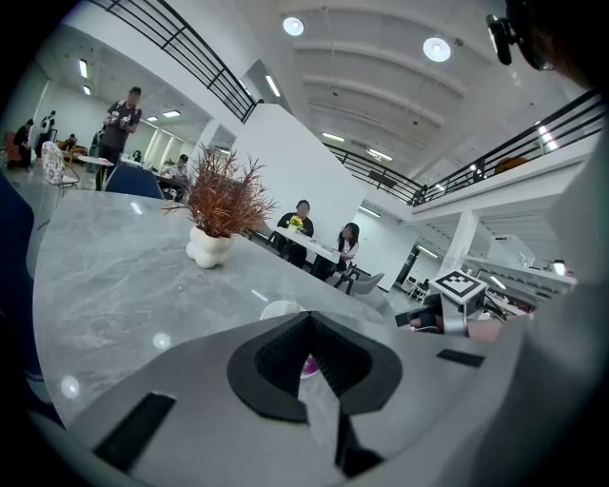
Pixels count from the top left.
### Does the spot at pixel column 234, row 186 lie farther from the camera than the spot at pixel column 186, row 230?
no

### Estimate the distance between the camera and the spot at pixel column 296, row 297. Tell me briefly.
About 390 mm.

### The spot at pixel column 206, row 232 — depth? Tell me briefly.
That's 287 mm.

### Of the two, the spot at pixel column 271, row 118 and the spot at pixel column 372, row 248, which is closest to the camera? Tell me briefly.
The spot at pixel column 271, row 118 sits closer.

